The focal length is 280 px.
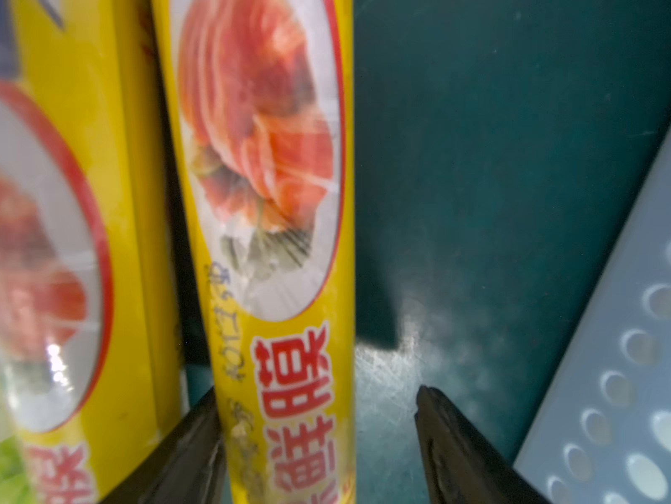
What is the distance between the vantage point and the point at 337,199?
0.06 meters

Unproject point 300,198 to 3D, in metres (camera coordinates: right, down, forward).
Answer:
(-0.007, -0.010, 0.057)

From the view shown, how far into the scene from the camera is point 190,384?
103 millimetres

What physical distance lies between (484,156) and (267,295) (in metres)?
0.08

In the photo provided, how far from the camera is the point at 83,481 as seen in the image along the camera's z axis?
0.07 metres

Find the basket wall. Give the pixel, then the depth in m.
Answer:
(646,349), 0.083 m

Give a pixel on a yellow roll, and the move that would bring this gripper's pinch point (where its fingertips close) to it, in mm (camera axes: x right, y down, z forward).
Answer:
(276, 219), offset (-9, -54, -39)

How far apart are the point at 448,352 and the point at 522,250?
0.141 feet

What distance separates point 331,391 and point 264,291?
0.03 metres

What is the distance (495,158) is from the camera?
89 mm

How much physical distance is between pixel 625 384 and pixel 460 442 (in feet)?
0.19

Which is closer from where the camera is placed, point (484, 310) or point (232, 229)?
point (232, 229)

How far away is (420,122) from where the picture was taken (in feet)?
0.28

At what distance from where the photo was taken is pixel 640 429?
82 mm

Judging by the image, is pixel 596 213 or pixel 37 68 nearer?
pixel 37 68

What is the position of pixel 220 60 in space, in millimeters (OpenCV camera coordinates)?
(-21, -33, 50)

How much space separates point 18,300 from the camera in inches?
2.15

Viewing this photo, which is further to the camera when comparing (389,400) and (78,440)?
(389,400)

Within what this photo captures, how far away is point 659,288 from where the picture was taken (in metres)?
0.08
